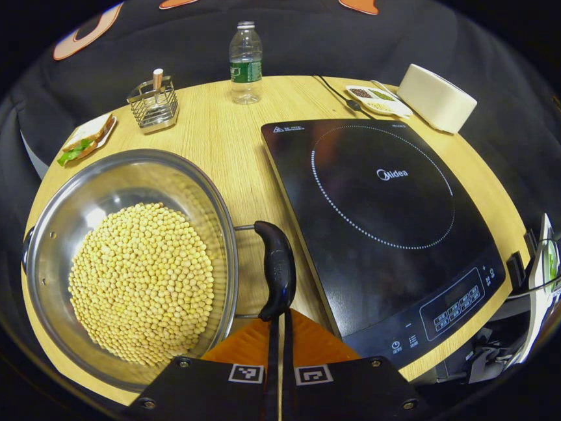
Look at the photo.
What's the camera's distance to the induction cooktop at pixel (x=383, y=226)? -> About 170 mm
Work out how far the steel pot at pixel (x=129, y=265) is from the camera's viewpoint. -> About 164 mm
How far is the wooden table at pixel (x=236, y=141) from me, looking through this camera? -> About 288 mm
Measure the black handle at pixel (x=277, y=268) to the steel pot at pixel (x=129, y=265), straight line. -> About 161 mm
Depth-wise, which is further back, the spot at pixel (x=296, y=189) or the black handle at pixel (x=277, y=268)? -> The spot at pixel (x=296, y=189)
